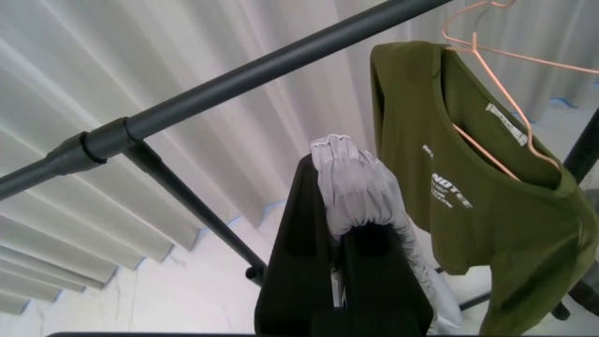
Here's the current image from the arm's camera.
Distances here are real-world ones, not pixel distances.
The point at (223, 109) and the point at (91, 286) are 125.6 cm apart.
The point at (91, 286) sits 157.2 cm from the camera.
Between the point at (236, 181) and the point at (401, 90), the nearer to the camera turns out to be the point at (401, 90).
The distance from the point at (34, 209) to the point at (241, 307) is 89.6 cm.
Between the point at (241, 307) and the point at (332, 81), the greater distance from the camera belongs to the point at (241, 307).
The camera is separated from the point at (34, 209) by 116.2 cm.
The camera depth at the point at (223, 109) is 106.6 cm.
